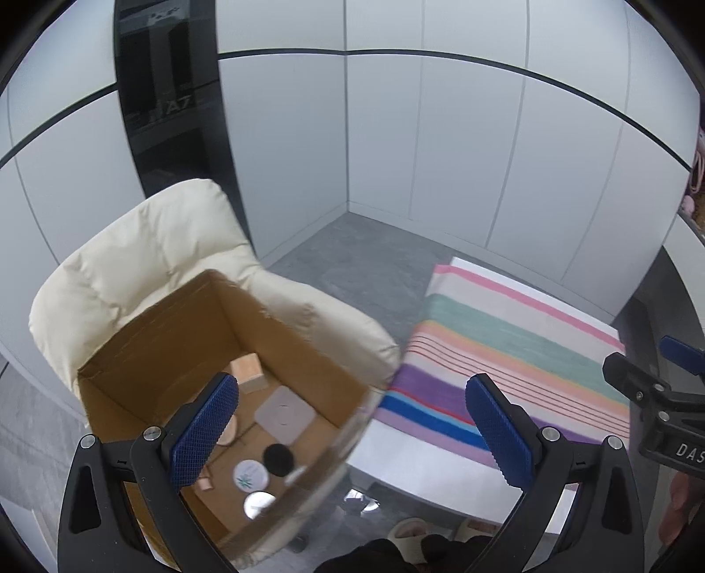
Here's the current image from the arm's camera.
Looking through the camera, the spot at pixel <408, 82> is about 94.2 centimeters away.
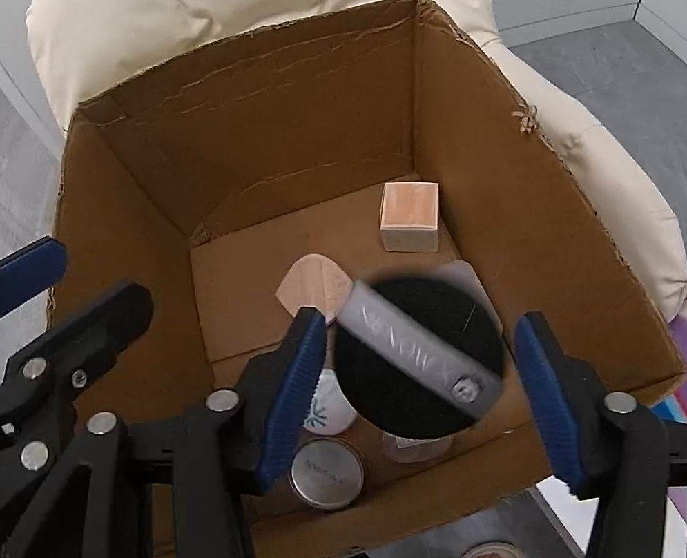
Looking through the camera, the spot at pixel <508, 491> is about 13.3 centimeters away.
